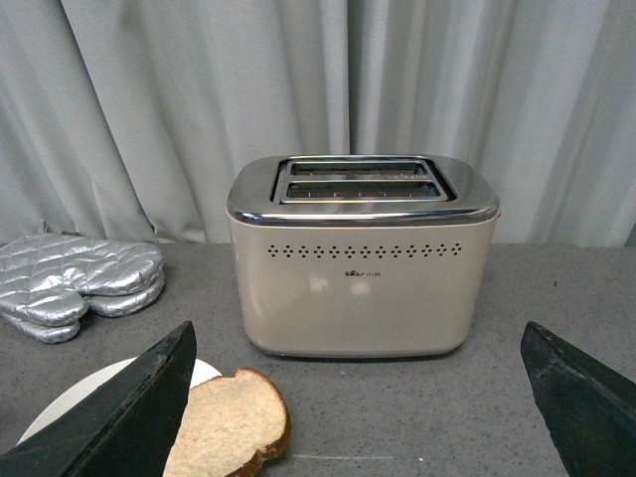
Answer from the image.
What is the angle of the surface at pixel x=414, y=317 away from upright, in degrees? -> 1°
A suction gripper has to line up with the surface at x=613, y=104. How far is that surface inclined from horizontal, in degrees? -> 89°
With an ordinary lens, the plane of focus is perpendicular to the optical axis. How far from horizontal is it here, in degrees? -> 59°
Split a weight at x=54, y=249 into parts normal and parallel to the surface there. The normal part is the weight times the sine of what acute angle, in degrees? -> 87°
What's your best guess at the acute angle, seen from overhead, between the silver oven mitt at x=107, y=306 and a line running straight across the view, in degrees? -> 28°
